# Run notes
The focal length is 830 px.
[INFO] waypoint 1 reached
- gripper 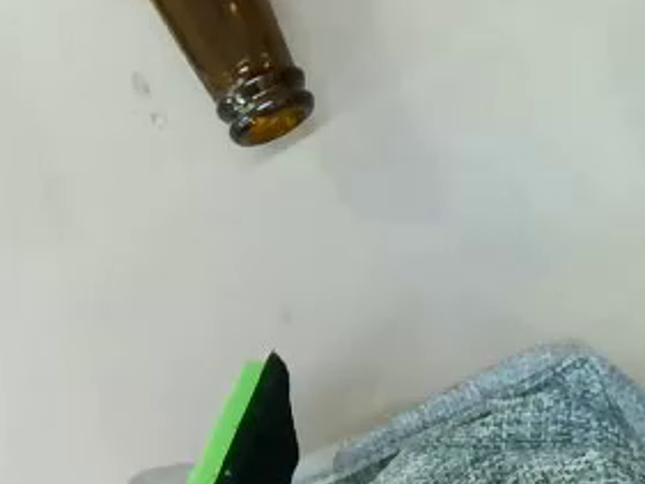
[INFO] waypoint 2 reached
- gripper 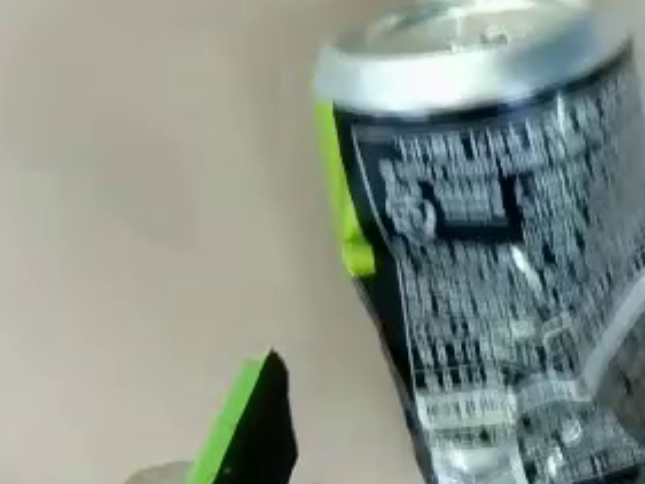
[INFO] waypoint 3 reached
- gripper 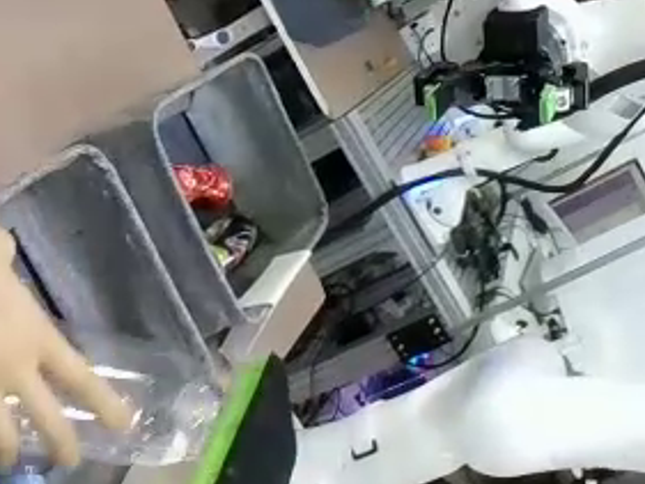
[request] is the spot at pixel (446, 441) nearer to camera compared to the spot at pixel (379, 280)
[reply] yes
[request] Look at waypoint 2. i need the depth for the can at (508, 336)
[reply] roughly 12.7 cm
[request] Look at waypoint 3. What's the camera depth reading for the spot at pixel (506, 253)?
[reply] roughly 219.0 cm
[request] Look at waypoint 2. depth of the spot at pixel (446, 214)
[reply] roughly 12.0 cm
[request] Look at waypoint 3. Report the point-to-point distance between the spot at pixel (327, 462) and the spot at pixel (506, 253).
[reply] roughly 133.3 cm
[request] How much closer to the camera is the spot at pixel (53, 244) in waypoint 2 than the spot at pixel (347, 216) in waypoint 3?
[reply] 177.1 cm
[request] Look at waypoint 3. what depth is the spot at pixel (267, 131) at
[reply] roughly 97.4 cm
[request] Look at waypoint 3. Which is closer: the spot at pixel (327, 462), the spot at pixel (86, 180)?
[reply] the spot at pixel (86, 180)
